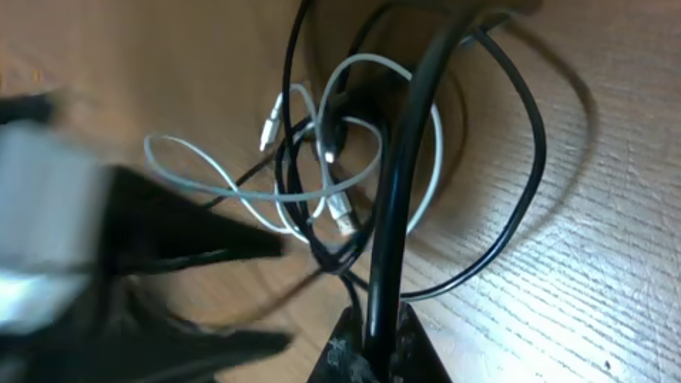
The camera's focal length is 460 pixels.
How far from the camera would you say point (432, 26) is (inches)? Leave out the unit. 8.8
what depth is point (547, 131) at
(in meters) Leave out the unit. 0.192
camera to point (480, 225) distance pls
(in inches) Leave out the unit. 8.7
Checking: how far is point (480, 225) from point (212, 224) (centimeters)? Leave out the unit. 12.4
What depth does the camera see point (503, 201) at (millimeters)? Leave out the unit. 212
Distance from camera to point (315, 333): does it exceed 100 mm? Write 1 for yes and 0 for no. 1
